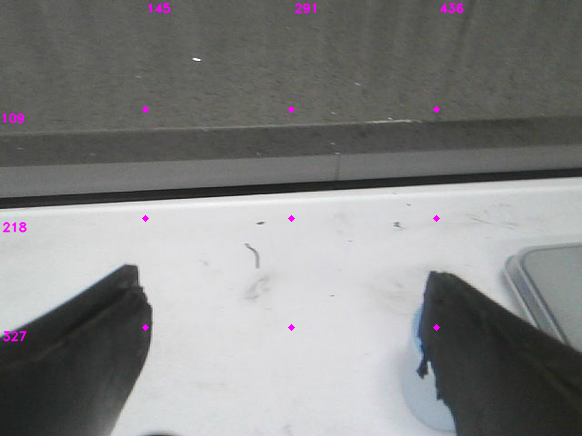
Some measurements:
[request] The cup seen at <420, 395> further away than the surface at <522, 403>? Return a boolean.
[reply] true
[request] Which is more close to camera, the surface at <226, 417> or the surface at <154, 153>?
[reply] surface at <226, 417>
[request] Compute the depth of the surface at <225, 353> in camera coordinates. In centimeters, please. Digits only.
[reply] 36.8
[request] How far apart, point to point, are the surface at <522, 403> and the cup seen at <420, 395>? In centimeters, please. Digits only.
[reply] 27.5
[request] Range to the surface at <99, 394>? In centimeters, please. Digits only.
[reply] 8.7
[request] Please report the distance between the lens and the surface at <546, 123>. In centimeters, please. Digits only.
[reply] 46.9
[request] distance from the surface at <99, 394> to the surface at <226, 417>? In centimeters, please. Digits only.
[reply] 27.3
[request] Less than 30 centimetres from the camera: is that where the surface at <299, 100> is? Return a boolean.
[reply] false
